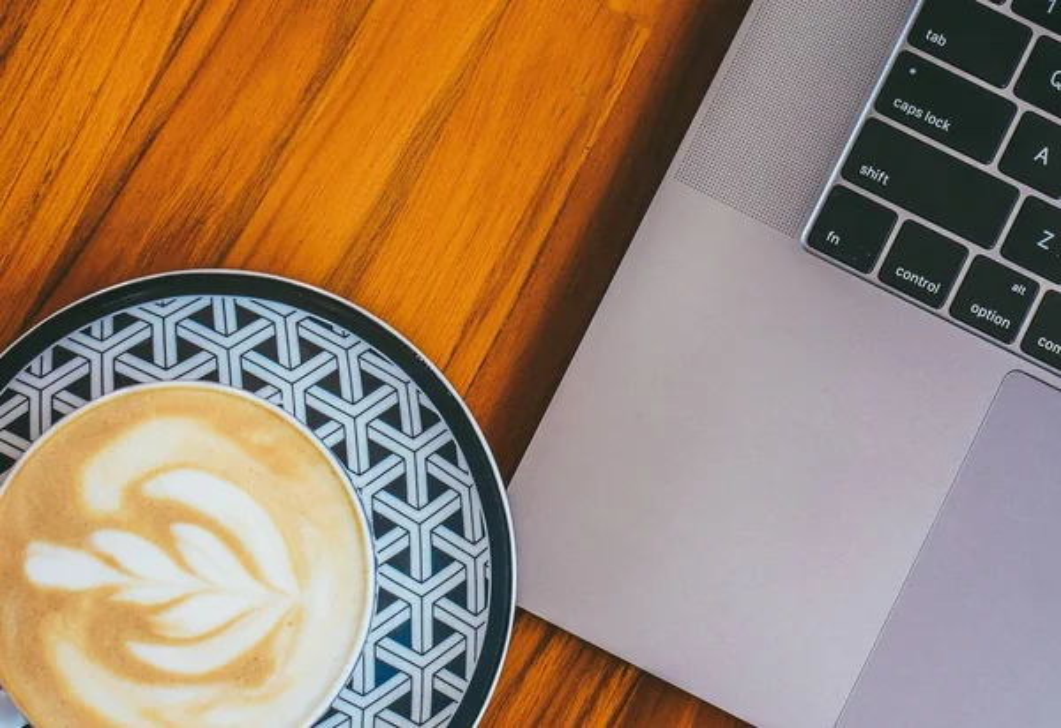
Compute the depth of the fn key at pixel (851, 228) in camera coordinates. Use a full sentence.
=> Relative to the camera, the fn key at pixel (851, 228) sits at a depth of 0.378 meters.
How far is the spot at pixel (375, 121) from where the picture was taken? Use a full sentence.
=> In this image, the depth of the spot at pixel (375, 121) is roughly 0.395 meters.
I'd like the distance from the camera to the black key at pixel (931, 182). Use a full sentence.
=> The black key at pixel (931, 182) is at a depth of 0.375 meters.
